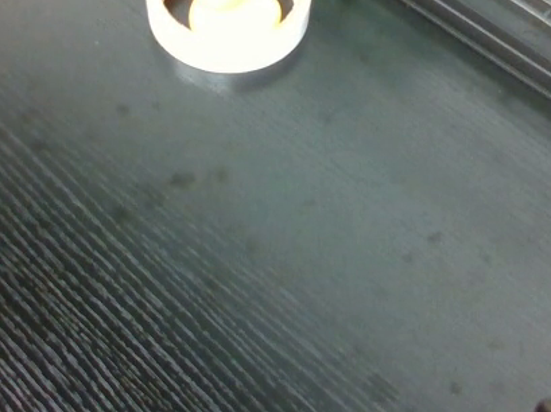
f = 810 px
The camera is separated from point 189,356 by 365 mm.
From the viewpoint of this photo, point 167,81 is 446 mm away.
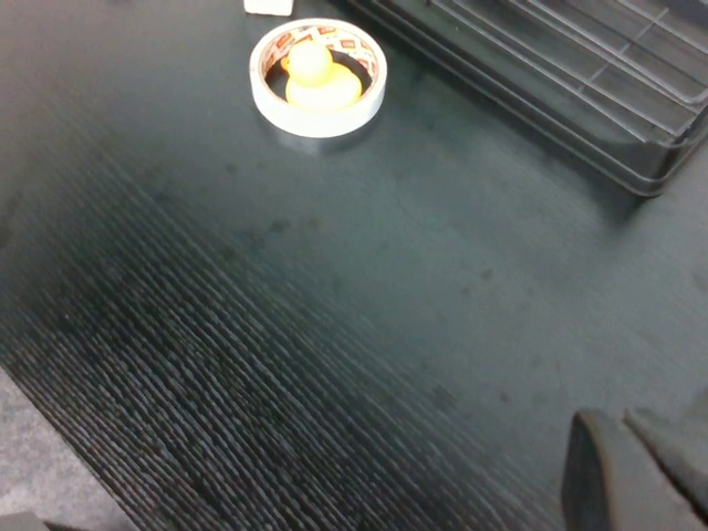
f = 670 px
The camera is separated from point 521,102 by 465 mm.
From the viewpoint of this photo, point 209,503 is 332 mm away.
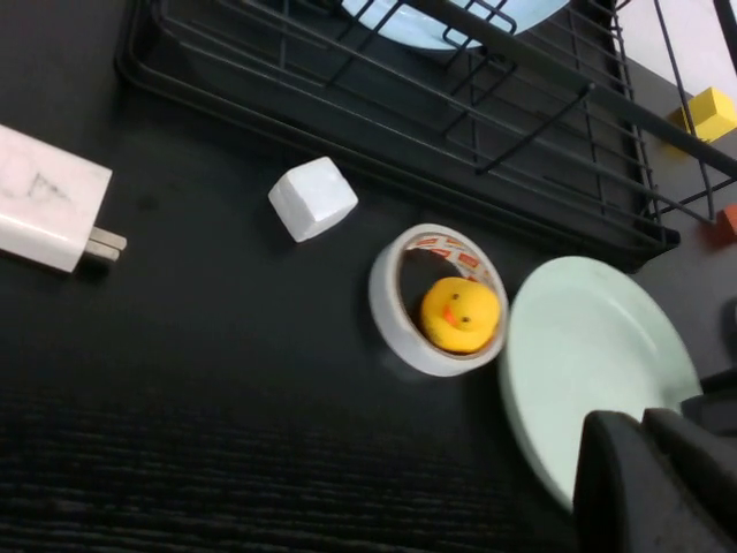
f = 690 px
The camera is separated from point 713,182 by 738 mm.
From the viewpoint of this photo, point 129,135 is 368 mm away.
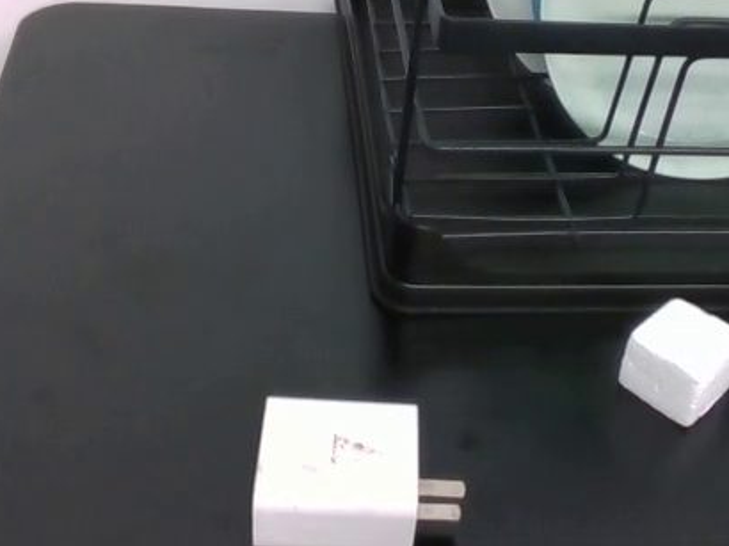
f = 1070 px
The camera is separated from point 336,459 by 348 mm.
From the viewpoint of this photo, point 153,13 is 636 mm away.
